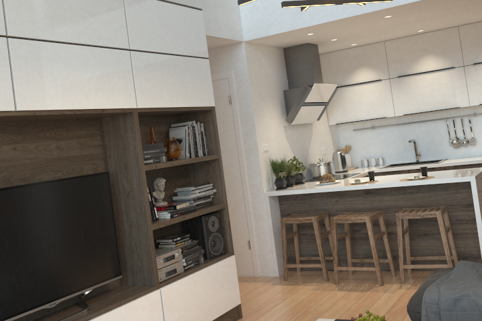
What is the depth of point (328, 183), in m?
6.056
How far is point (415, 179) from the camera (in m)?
5.402
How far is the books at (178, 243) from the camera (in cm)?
442.7
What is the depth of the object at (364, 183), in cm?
570.3
